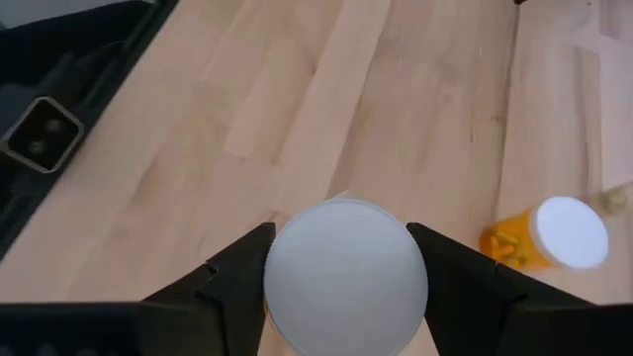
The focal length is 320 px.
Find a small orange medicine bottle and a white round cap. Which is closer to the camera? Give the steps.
Small orange medicine bottle: at (555, 236), depth ≈ 19.2 cm
White round cap: at (346, 287), depth ≈ 9.0 cm
Comparison: 9.0 < 19.2
Closer: white round cap
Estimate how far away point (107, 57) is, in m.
0.273
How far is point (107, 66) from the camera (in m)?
0.271
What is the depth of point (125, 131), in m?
0.257
